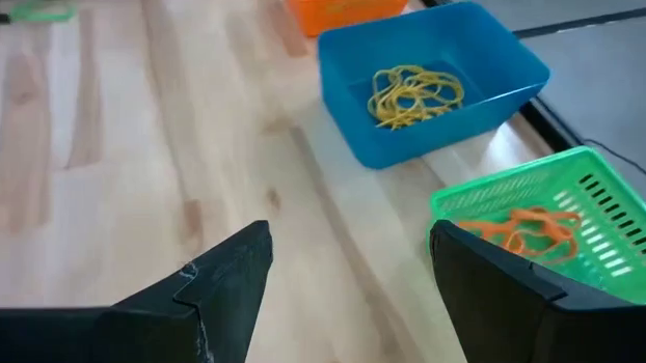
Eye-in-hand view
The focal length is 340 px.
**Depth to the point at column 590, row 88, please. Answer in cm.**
Close to 167.0 centimeters.

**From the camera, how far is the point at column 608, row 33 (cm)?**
It's about 193.2 centimeters away.

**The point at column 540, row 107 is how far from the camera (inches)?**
13.3 inches.

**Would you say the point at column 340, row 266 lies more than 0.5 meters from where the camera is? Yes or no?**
No

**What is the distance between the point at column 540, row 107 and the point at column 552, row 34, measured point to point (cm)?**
It comes to 204.3 centimeters.

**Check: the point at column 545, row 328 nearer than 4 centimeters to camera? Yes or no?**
No

